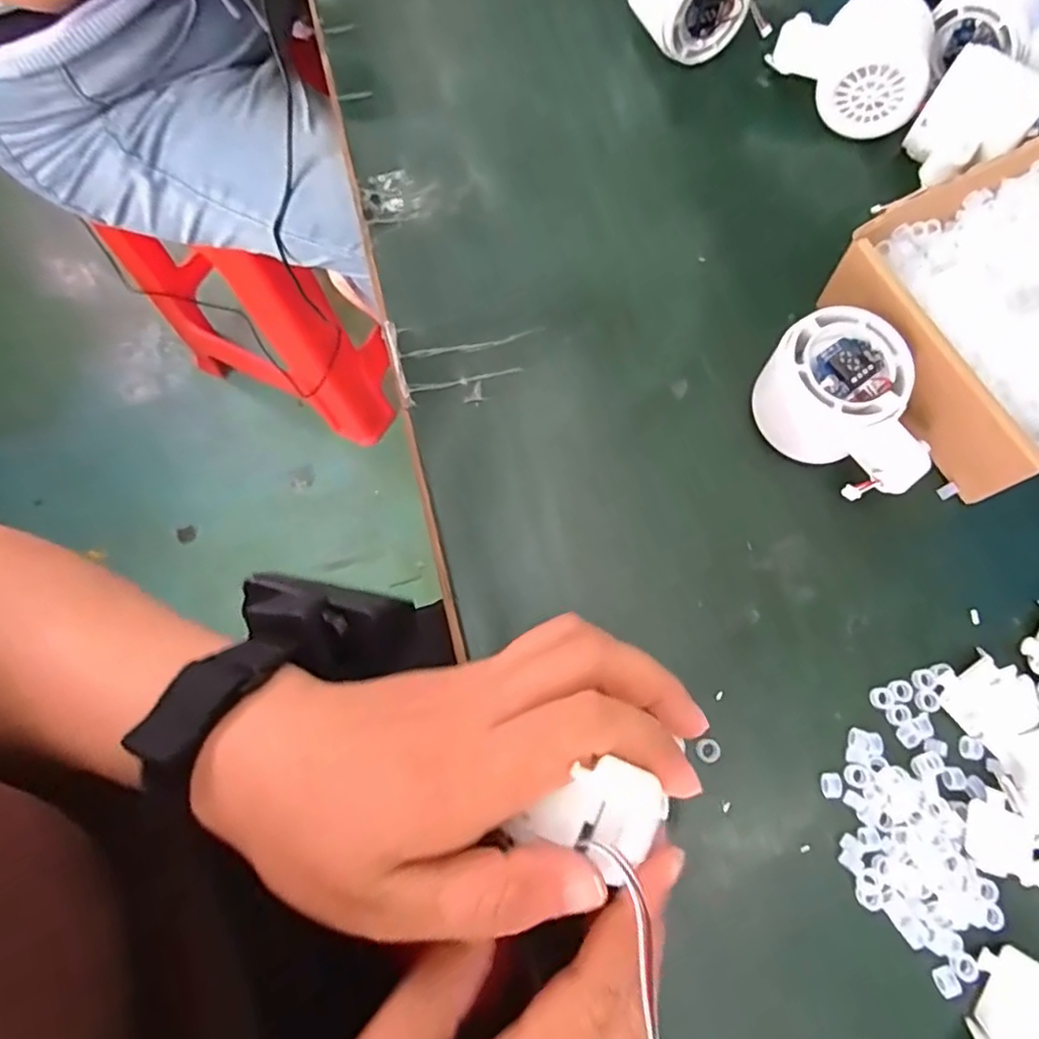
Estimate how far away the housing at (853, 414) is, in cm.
28.6
